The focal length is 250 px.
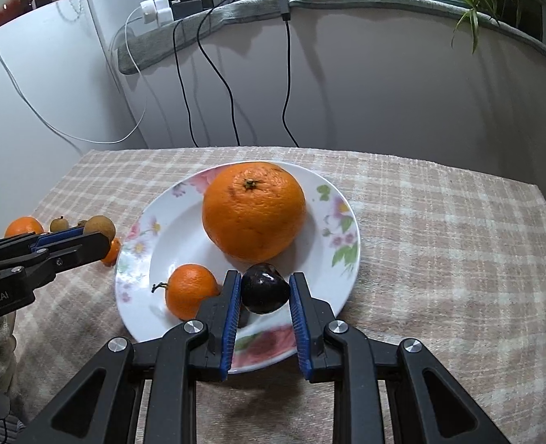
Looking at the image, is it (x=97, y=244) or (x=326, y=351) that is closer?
(x=326, y=351)

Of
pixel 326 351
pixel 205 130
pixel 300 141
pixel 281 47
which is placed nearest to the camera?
pixel 326 351

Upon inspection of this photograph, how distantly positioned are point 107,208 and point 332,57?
1.323ft

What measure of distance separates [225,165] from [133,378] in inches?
7.72

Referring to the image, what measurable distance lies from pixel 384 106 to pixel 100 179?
1.599 feet

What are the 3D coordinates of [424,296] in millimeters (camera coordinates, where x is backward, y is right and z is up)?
(-145, 105, -52)

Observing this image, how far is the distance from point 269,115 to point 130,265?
1.270 ft

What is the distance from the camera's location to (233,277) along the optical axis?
111mm

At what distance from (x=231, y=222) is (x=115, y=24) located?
65.7 centimetres

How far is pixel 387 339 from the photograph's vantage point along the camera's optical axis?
133 millimetres

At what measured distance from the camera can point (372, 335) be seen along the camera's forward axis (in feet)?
0.45

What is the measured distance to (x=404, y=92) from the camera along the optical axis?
1.091ft

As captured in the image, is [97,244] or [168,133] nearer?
[97,244]

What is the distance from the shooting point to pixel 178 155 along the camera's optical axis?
325 mm

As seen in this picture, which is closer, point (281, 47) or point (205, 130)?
point (281, 47)

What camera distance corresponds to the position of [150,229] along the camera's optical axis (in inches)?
7.64

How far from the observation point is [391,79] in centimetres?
32.6

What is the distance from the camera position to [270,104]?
1.428 ft

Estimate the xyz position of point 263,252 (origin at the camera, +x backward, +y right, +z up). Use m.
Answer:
(-0.155, -0.006, -0.019)

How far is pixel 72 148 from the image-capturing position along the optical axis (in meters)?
0.40

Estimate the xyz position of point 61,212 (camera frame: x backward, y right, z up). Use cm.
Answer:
(-29.2, -33.4, 1.3)

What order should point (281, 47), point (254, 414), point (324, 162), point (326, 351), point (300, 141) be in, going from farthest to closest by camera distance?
point (300, 141), point (281, 47), point (324, 162), point (254, 414), point (326, 351)

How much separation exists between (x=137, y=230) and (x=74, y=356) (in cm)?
13.0
